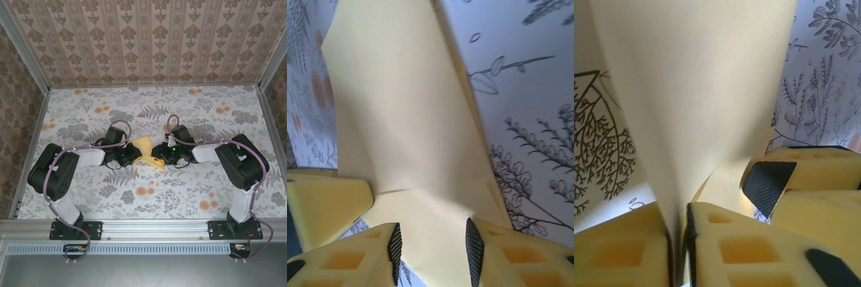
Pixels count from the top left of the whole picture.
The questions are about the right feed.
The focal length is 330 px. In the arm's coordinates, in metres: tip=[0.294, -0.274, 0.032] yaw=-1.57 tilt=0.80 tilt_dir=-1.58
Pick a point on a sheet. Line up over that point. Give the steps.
Sheet: at (698, 19)
Where the gripper would land: (642, 187)
Error right in the picture ≈ 0.024 m
Error up in the picture ≈ 0.049 m
Picture right, in the arm's axes = (cos(yaw), sin(yaw)) = (cos(-1.57), sin(-1.57)) = (0.001, -1.000)
Picture up, in the arm's axes = (-sin(yaw), cos(yaw)) = (1.000, 0.001)
Move = error right × picture right + error up × picture up = 0.024 × (0.001, -1.000) + 0.049 × (1.000, 0.001) = (0.049, -0.024) m
New position = tip + move = (0.294, -0.274) + (0.049, -0.024) = (0.343, -0.298) m
Distance to move = √(0.049² + (-0.024)²) = 0.055 m
Lined up before the move (within 0.02 m)? 0.055 ≥ 0.02, so no
